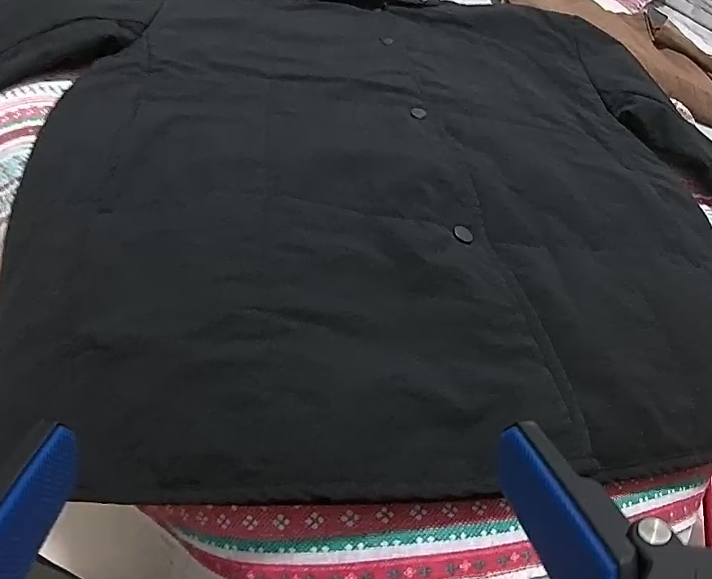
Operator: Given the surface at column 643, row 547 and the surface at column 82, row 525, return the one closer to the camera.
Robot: surface at column 643, row 547
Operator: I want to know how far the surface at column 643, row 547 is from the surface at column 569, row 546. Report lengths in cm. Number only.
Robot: 1.7
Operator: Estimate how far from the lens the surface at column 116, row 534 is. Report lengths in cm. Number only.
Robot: 57.0
